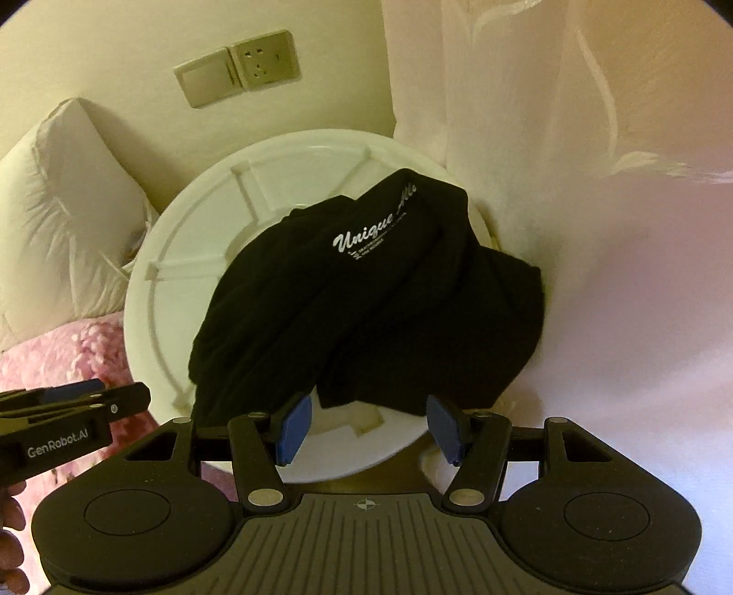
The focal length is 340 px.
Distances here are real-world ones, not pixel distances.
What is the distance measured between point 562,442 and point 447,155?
411 mm

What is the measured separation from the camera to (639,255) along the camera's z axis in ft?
0.456

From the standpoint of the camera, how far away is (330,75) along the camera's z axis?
418 millimetres

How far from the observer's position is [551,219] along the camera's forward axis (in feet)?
0.794

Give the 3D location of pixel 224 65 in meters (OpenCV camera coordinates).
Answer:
(-0.208, -0.358, 0.354)

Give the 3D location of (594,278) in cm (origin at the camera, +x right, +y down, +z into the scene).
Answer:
(15.3, -2.6, 19.5)

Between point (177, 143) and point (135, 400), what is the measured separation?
1.613 feet

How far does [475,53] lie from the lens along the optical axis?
210 mm

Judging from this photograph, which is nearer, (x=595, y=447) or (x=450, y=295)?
(x=595, y=447)

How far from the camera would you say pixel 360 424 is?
320 millimetres

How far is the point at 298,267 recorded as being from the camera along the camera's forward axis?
27.3 centimetres

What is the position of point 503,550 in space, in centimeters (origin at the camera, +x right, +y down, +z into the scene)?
(2.2, 3.8, 4.2)

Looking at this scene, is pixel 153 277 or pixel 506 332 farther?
pixel 153 277

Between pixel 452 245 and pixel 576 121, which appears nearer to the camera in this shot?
pixel 576 121

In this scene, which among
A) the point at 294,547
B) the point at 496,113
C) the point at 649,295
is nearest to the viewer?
the point at 294,547

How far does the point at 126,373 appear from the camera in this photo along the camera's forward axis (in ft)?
1.410

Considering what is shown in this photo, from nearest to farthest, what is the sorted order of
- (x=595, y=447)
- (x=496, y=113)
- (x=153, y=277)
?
1. (x=595, y=447)
2. (x=496, y=113)
3. (x=153, y=277)

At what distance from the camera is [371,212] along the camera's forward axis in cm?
26.3

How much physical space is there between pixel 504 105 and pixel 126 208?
22.85 inches

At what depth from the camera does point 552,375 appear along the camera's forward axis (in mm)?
287

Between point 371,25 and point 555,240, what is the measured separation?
386 millimetres

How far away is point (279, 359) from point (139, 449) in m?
0.207

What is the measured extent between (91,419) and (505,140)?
0.355 metres
